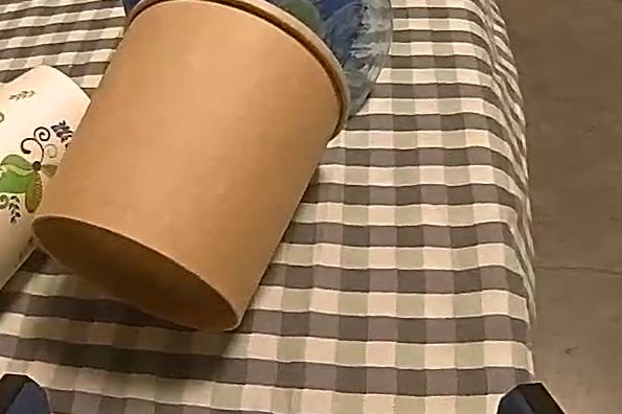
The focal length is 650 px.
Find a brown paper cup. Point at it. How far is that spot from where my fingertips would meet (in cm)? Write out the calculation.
Where the fingertips would meet: pixel (279, 388), depth ≈ 12.9 cm
Brown paper cup: pixel (213, 115), depth ≈ 18.6 cm
Forward = object depth − fingertip depth = 18.6 − 12.9 = 5.7 cm
Right of the fingertips ≈ -1.9 cm
Down from the fingertips ≈ -6.4 cm
Distance = √(forward² + right² + down²) = √(5.7² + (-1.9)² + (-6.4)²) = 8.8 cm
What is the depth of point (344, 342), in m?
0.216
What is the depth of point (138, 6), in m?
0.216
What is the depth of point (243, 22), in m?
0.197
